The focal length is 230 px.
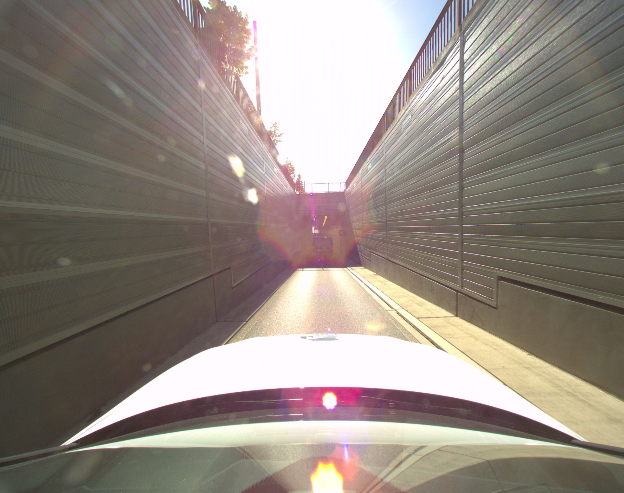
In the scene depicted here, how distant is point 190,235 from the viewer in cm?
386

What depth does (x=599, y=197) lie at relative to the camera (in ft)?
7.42

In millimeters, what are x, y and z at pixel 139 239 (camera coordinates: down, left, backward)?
(-71, 2103, -2780)

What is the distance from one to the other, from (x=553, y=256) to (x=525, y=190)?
2.94ft

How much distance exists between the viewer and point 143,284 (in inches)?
111

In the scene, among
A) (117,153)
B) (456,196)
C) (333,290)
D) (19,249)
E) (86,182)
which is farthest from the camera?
(333,290)

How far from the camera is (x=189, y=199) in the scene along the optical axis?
3.88m

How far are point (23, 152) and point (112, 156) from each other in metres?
0.79

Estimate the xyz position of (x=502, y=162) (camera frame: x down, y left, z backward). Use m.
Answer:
(-1.20, -2.73, -3.42)

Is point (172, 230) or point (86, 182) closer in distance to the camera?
point (86, 182)

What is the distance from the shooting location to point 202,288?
4.18 m

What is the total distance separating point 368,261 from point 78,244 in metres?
12.3

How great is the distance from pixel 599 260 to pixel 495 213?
56.7 inches

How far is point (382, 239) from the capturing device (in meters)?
10.1

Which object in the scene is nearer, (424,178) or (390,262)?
(424,178)

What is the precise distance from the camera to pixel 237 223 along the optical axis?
6.17 meters

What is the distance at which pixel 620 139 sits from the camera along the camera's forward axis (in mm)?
2094

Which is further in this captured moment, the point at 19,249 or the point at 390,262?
the point at 390,262

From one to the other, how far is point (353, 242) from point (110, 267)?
17.4m

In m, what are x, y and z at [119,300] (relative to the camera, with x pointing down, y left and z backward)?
(0.57, 2.07, -2.46)

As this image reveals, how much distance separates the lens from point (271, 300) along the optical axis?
6.48 m

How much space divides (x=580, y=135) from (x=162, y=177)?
16.0 feet

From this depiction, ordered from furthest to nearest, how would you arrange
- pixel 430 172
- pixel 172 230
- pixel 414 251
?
pixel 414 251, pixel 430 172, pixel 172 230
